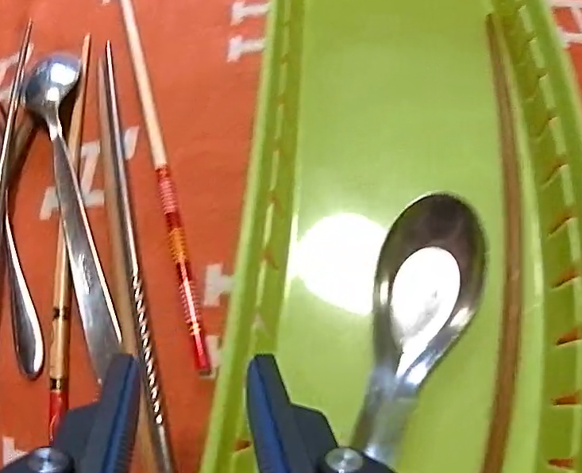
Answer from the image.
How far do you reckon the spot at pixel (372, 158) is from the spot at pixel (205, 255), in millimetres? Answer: Straight line: 80 millimetres.
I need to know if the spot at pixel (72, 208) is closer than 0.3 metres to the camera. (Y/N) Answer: Y
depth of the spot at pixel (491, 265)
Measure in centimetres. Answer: The depth is 17.8 centimetres.
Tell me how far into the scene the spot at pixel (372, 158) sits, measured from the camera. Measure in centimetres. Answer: Roughly 20.1 centimetres.
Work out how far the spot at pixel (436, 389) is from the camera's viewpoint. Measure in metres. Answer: Roughly 0.165 metres from the viewpoint.
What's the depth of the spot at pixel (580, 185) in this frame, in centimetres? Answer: It's 14.7 centimetres away.
